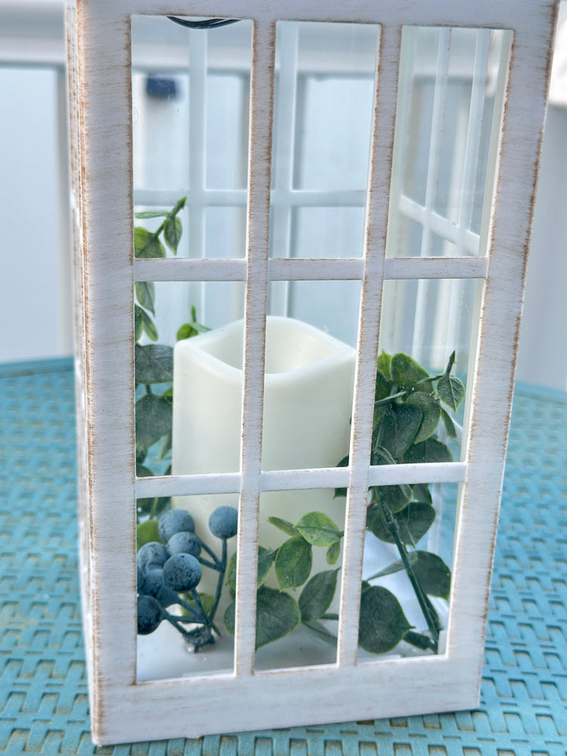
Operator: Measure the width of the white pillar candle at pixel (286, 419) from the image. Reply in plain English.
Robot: I'd estimate 6.8 centimeters.
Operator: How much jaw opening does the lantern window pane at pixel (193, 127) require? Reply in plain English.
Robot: My estimate is 4.3 centimeters.
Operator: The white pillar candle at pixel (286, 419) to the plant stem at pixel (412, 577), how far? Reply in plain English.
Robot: Best guess: 9.0 centimeters.
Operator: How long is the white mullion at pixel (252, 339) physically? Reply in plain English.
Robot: Approximately 24.0 centimeters.
